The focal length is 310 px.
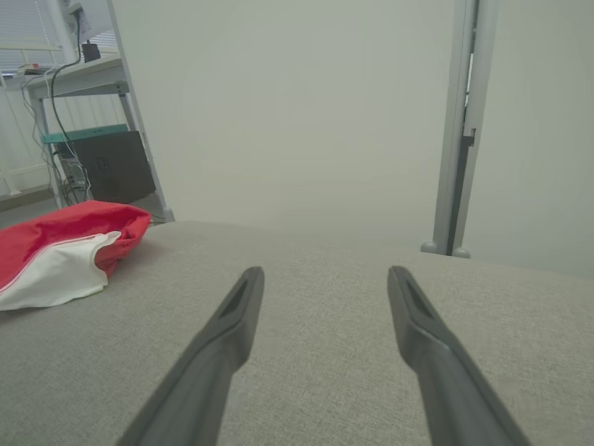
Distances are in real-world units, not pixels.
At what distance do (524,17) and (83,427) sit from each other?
788 mm

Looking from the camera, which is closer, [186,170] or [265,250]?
[265,250]

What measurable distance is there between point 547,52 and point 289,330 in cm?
62.1

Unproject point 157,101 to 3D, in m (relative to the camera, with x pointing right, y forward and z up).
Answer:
(-0.428, 0.999, 0.373)

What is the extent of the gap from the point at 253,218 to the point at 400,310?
0.905 meters

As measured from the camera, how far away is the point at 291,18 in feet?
2.352

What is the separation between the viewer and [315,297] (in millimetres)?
322

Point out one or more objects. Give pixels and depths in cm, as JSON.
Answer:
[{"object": "garment", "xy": [49, 257], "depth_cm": 36.3}]

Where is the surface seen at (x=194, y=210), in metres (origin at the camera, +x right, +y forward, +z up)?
(-0.355, 1.096, 0.040)

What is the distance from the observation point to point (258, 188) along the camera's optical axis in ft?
3.033

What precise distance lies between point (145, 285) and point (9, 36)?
2880 millimetres

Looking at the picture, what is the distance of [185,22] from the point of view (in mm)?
854

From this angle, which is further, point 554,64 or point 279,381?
point 554,64

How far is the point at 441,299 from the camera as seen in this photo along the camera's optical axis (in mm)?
302

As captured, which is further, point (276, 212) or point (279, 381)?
point (276, 212)

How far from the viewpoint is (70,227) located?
1.415ft

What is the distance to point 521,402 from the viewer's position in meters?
0.183

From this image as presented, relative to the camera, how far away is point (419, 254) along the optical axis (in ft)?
1.365
